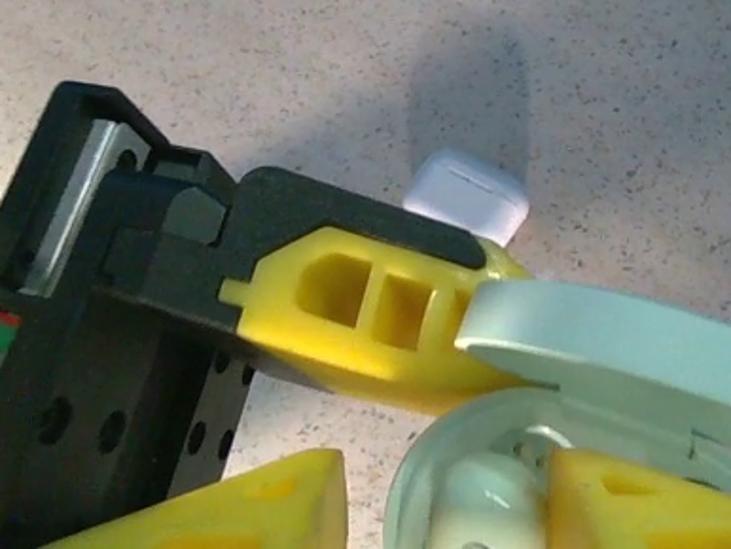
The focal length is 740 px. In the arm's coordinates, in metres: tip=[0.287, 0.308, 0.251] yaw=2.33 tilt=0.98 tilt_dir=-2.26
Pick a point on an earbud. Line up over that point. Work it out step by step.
Earbud: at (480, 544)
Spot straight below the gripper: (447, 488)
Offset right in the image ≈ 0.004 m
Offset up in the image ≈ -0.006 m
Image right, in the arm's axes = (cos(yaw), sin(yaw)) = (cos(2.33), sin(2.33)) = (-0.688, 0.725)
Image up, in the arm's axes = (-sin(yaw), cos(yaw)) = (-0.725, -0.688)
Move = offset right × image right + offset up × image up = 0.004 × (-0.688, 0.725) + (-0.006) × (-0.725, -0.688) = (0.002, 0.007) m
Goal = tip + move = (0.287, 0.308) + (0.002, 0.007) = (0.289, 0.315) m
Distance to move = √(0.002² + 0.007²) = 0.007 m
Lined up to begin with (within 0.02 m)? 0.007 < 0.02, so yes
